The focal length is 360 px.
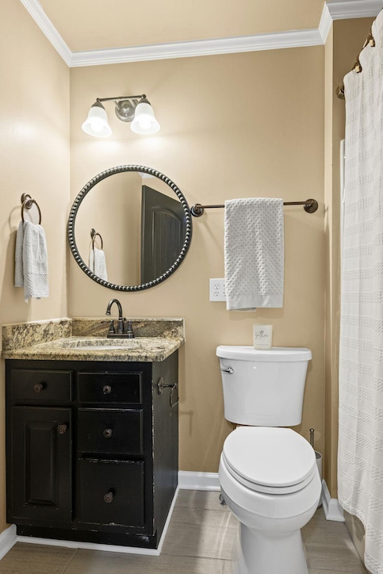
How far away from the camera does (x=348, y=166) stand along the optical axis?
149 cm

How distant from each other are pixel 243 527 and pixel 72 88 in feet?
7.86

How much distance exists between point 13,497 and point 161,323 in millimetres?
1013

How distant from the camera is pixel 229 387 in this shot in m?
1.76

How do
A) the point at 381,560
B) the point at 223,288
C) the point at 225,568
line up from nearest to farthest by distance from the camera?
the point at 381,560
the point at 225,568
the point at 223,288

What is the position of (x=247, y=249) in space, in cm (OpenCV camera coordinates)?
(29, -19, 183)

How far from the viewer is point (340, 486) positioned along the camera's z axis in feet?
4.56

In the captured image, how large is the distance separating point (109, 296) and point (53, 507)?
1040 millimetres

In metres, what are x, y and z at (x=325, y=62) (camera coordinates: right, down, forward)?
(0.71, -1.18, 1.88)

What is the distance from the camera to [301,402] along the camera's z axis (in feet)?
5.64

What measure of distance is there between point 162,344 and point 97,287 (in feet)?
2.02

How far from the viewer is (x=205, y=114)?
1986mm

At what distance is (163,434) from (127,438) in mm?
214

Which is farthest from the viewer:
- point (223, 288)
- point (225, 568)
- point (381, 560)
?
point (223, 288)

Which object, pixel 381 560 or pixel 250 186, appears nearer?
pixel 381 560

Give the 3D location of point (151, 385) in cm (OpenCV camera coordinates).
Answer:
(-16, 40, 144)

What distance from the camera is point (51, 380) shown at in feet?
4.93

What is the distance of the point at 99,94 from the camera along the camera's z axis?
209cm

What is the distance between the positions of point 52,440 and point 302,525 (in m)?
1.01

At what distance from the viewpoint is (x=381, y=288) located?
43.3 inches

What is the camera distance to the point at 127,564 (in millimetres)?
1416

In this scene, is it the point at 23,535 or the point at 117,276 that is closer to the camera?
the point at 23,535

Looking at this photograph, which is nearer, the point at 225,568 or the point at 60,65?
the point at 225,568
